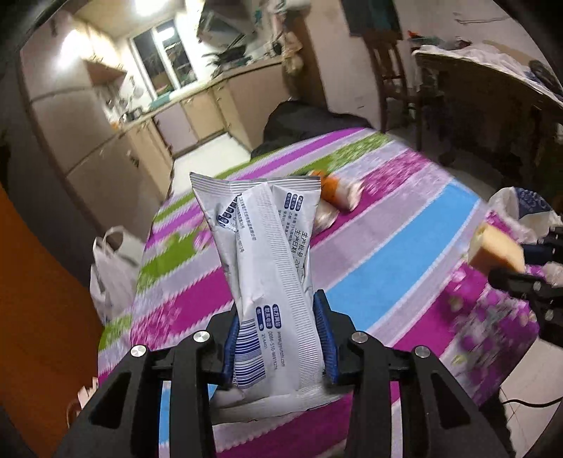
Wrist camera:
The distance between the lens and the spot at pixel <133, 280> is 533 millimeters.
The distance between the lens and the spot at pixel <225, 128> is 2666 millimeters.
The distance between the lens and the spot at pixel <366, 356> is 61 millimeters.
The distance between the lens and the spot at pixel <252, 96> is 1333 millimeters.
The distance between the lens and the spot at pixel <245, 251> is 90 millimeters.
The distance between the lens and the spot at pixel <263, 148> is 1312 millimeters.
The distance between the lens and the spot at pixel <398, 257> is 227 millimeters.
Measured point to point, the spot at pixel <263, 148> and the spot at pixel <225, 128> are 1782 millimeters apart.
